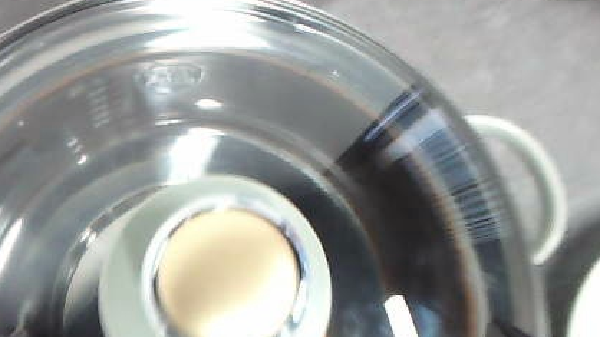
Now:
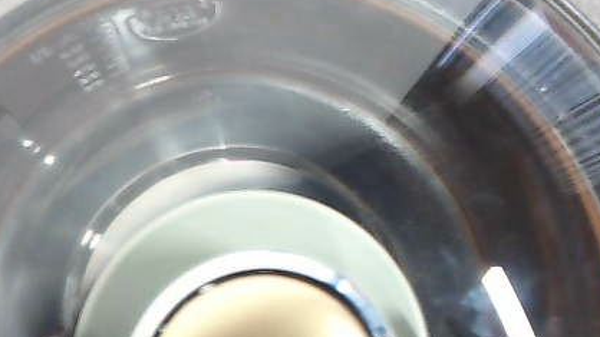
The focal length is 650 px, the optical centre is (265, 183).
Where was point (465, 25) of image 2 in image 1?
[369, 96]
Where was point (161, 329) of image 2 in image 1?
[171, 230]
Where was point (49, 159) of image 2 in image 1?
[69, 168]
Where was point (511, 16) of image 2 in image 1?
[398, 92]
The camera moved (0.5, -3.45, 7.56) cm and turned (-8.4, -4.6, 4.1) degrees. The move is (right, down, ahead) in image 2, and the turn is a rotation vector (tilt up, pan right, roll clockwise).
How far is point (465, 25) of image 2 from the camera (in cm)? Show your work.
Same point in image 1: (369, 96)
Lens distortion: small
With the camera's turn undone = (369, 96) rotated by (8.4, 4.6, -4.1) degrees = (417, -16)
Shift in x = 417 − 465 = -48 px
Pixels from centre = 417 − 265 = 152 px
Depth = (focal length × move right − pixels from centre × move ahead) / shift = (650 × 0.5 − 152 × 7.56) / (-48) = (325 − 1149.12) / (-48) = -824.12 / (-48) = 17.2 cm
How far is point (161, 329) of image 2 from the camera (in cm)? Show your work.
Same point in image 1: (171, 230)
Lens distortion: small
With the camera's turn undone = (171, 230) rotated by (8.4, 4.6, -4.1) degrees = (224, 139)
Shift in y = 139 − 329 = -190 px
Pixels from centre = 139 − 183 = -44 px
Depth = (focal length × move down − pixels from centre × move ahead) / shift = (650 × (-3.45) − (-44) × 7.56) / (-190) = (-2242.5 − (-332.64)) / (-190) = -1909.86 / (-190) = 10.1 cm
